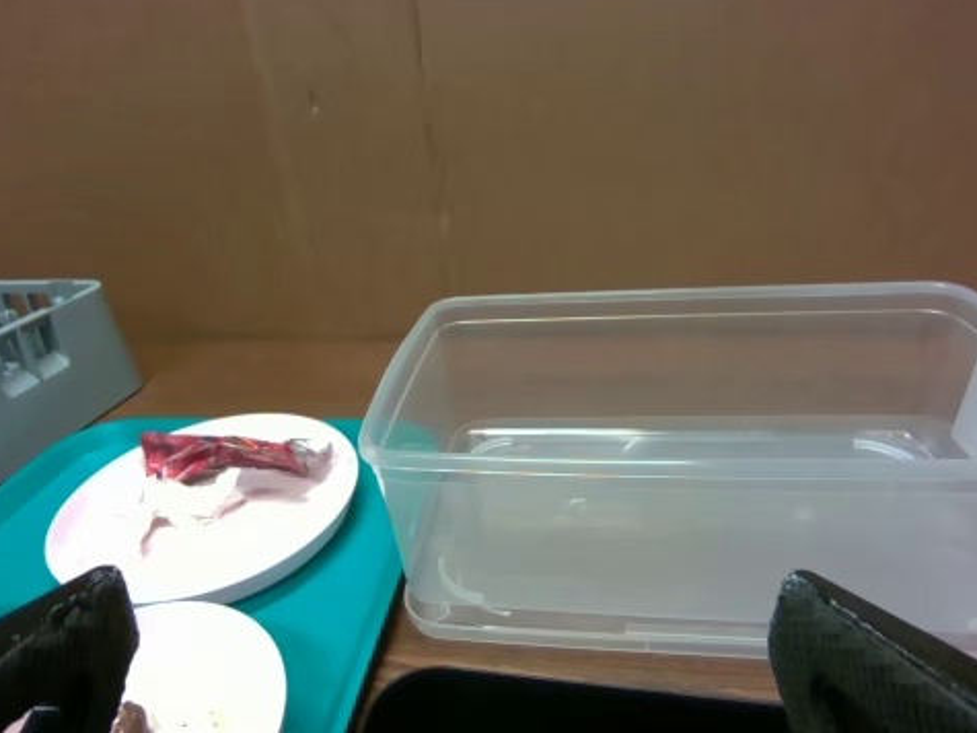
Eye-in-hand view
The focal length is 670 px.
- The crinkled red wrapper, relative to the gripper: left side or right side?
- Left
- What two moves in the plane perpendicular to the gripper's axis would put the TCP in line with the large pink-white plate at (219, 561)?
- 5.2 inches to the left / 7.5 inches down
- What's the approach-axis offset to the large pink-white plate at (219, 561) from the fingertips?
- 8.8 inches
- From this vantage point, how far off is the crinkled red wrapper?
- 17.6 inches
